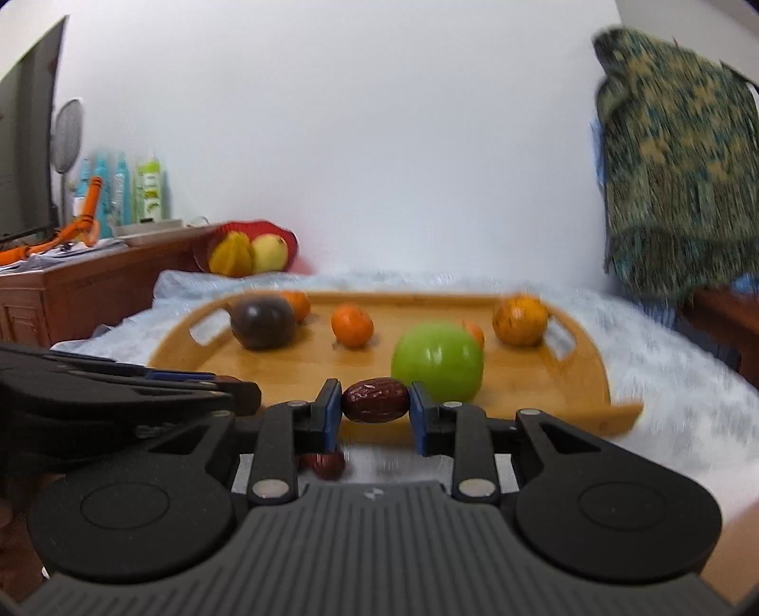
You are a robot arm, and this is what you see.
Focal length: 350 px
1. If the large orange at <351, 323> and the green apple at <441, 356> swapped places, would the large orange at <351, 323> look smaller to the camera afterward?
No.
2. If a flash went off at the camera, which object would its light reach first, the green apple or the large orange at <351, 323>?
The green apple.
